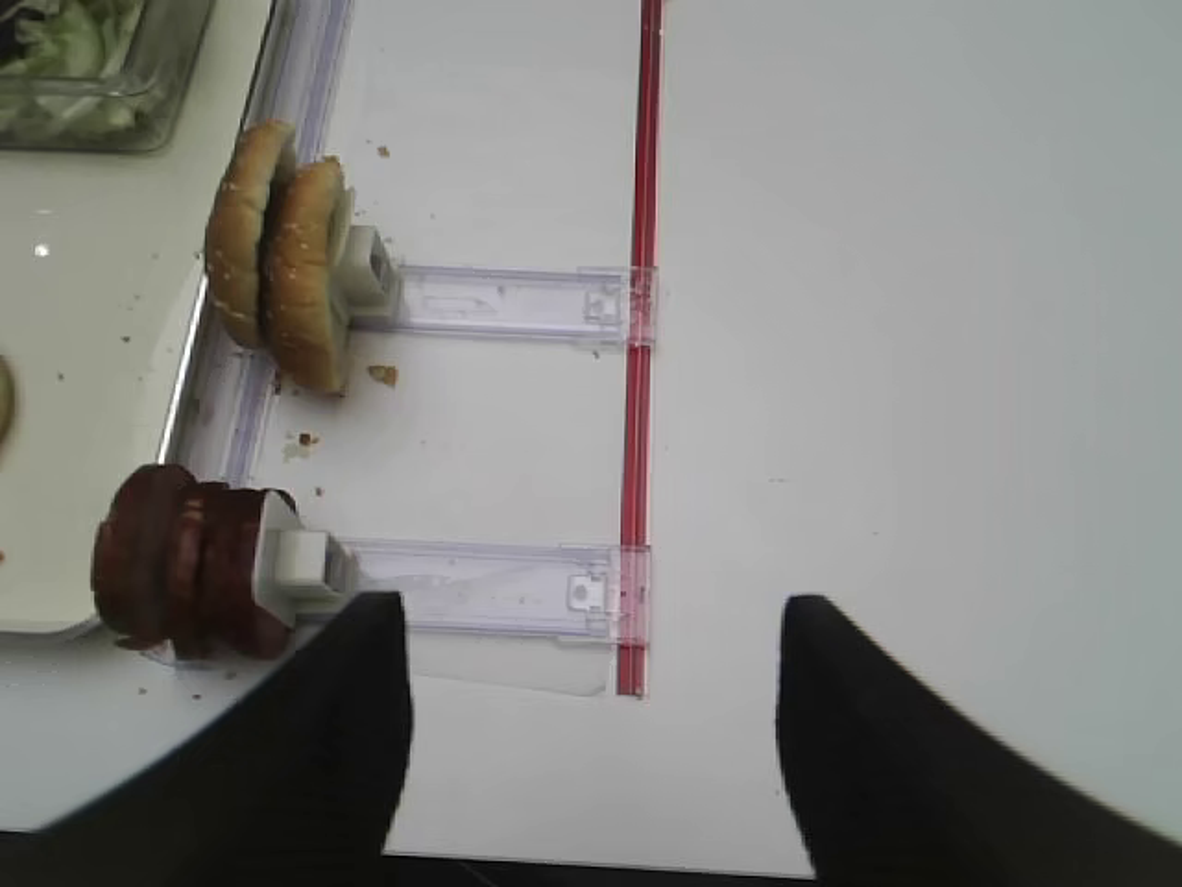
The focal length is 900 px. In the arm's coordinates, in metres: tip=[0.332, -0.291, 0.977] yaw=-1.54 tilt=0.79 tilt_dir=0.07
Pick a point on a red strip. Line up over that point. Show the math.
Red strip: at (634, 509)
Where the gripper would land: (612, 759)
Error right in the picture ≈ 0.010 m
Error up in the picture ≈ 0.095 m
Picture right, in the arm's axes = (cos(yaw), sin(yaw)) = (cos(-1.54), sin(-1.54)) = (0.031, -1.000)
Picture up, in the arm's axes = (-sin(yaw), cos(yaw)) = (1.000, 0.031)
Move = error right × picture right + error up × picture up = 0.010 × (0.031, -1.000) + 0.095 × (1.000, 0.031) = (0.095, -0.007) m
New position = tip + move = (0.332, -0.291) + (0.095, -0.007) = (0.427, -0.298) m
Distance to move = √(0.095² + (-0.007)²) = 0.095 m
Already lined up (within 0.02 m)? 0.095 ≥ 0.02, so no
